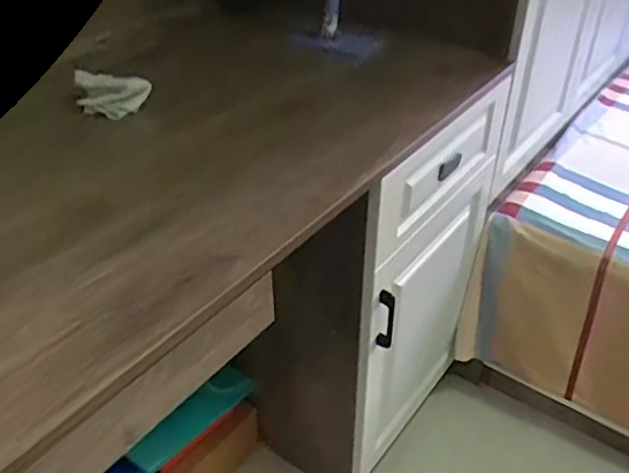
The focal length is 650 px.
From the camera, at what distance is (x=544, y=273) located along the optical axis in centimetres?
128.9

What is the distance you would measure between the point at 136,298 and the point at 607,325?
0.97 metres

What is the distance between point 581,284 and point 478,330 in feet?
0.88

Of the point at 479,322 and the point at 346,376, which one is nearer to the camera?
the point at 346,376

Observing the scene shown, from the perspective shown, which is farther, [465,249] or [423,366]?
[423,366]

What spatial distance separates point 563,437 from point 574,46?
889 mm

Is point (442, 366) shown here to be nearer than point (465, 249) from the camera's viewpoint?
No

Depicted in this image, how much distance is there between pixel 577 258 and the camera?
1242 mm

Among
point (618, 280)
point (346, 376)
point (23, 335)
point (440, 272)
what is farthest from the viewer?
point (440, 272)

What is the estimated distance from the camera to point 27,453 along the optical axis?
512mm

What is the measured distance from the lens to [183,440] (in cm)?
116.6

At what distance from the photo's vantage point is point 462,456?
1.55 metres

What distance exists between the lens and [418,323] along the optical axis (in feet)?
4.91

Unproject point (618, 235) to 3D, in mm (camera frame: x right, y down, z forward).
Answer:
(572, -1, 1231)

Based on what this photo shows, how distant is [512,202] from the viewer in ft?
4.23

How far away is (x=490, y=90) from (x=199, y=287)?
67.5cm

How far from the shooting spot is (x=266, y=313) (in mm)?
730

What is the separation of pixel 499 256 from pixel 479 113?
356mm

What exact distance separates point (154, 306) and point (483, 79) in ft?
2.21

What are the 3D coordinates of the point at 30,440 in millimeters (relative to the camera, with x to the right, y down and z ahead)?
(-224, 160, 514)

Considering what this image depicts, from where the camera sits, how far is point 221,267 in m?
0.66

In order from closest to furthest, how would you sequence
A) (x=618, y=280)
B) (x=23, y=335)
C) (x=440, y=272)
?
1. (x=23, y=335)
2. (x=618, y=280)
3. (x=440, y=272)

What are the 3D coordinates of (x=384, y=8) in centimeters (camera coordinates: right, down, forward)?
(11.9, -38.8, 111.5)
